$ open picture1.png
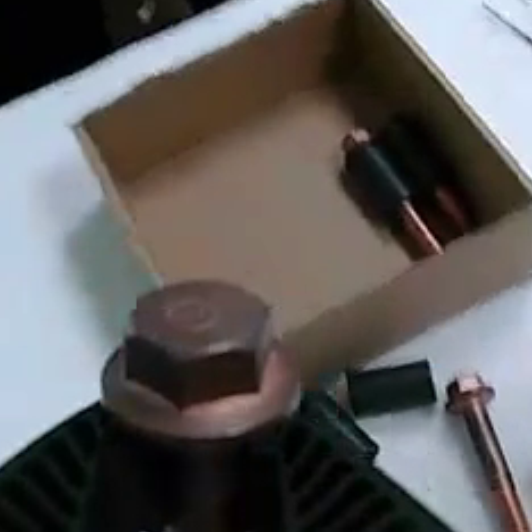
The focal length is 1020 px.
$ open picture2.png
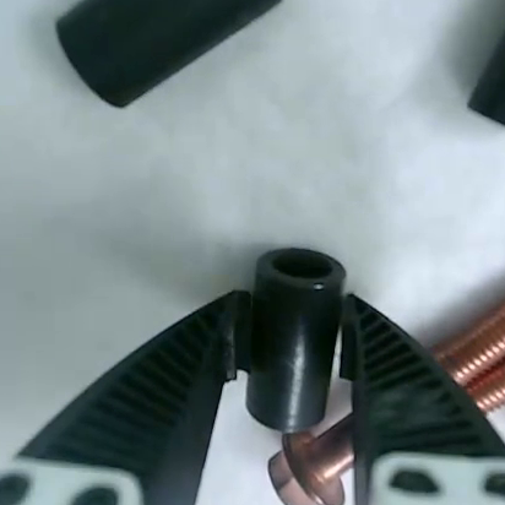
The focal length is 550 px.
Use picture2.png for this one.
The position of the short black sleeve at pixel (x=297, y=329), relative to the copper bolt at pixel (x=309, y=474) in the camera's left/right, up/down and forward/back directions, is 0.3 cm to the left, 3.3 cm up and 1.3 cm back.
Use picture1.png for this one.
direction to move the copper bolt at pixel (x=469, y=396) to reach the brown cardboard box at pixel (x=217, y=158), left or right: left
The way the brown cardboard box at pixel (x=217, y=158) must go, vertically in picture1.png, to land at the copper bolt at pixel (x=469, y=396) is down.
